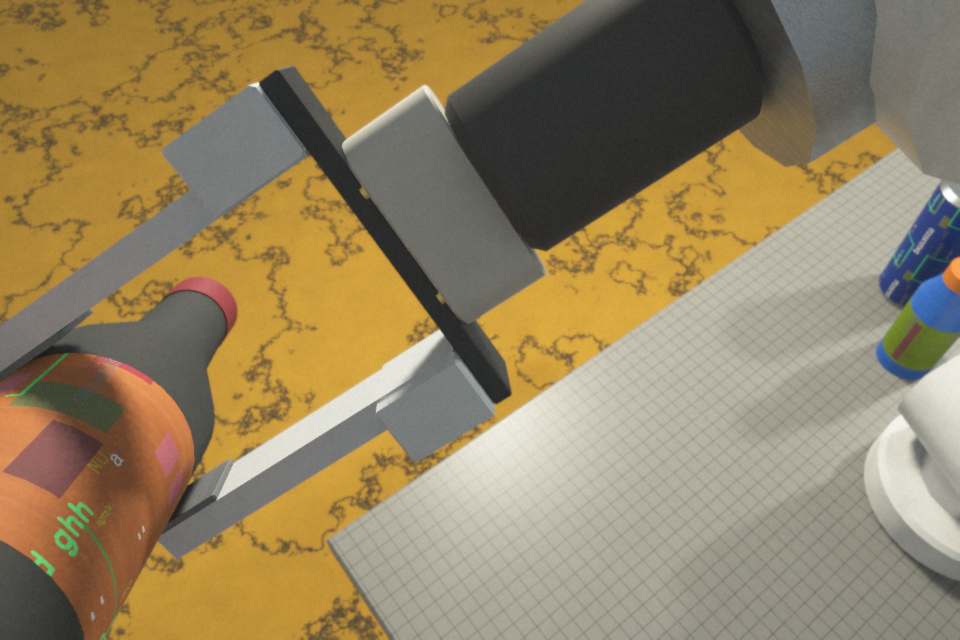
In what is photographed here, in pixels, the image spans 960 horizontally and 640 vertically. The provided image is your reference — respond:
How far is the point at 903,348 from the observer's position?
0.65m

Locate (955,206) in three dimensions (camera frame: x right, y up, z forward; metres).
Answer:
(0.393, 0.094, 0.619)

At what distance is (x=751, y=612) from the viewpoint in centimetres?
54.9

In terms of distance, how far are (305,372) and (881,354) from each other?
1068 millimetres

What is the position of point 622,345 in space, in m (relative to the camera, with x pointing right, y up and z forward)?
(0.132, -0.024, 0.694)

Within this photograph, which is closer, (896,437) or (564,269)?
(896,437)

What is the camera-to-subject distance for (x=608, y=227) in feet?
5.60

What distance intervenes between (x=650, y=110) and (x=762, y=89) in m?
0.03

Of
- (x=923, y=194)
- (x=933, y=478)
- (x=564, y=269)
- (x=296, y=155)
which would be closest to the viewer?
(x=296, y=155)

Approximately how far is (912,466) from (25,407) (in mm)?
605

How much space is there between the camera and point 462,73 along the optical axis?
6.783ft

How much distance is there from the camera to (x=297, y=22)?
2.23 metres

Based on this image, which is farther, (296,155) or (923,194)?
(923,194)

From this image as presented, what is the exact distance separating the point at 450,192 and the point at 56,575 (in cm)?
12.0

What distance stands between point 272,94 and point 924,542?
57.2 cm

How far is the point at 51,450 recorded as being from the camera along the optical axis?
170 mm

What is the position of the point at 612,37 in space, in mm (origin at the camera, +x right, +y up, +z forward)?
(30, 65, 171)

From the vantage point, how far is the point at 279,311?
156.7 cm

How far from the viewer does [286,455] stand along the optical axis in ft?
0.71

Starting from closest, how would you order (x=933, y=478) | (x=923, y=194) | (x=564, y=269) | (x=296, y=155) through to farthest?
(x=296, y=155) < (x=933, y=478) < (x=923, y=194) < (x=564, y=269)

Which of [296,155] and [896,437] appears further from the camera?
[896,437]

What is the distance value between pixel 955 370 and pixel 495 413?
0.96 m

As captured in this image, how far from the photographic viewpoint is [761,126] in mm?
200
